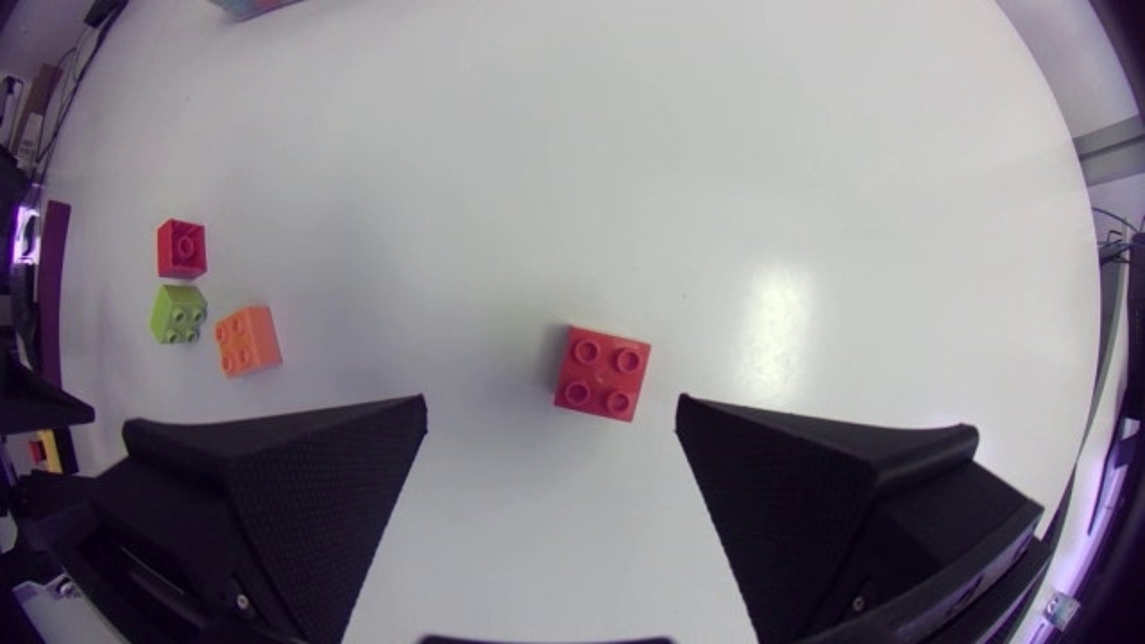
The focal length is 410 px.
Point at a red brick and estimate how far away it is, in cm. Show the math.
Location: (602, 372)
Opposite edges: (561, 365), (641, 383)
Size in pixels = sqrt((641 - 561)^2 + (383 - 365)^2) = 82 px
Real size ≈ 3.2 cm
Distance = focal length * real size / size in pixels = 410 * 3.2 / 82 = 16.0 cm
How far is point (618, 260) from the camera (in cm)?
17.2
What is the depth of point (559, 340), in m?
0.172
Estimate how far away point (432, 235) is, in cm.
17.7
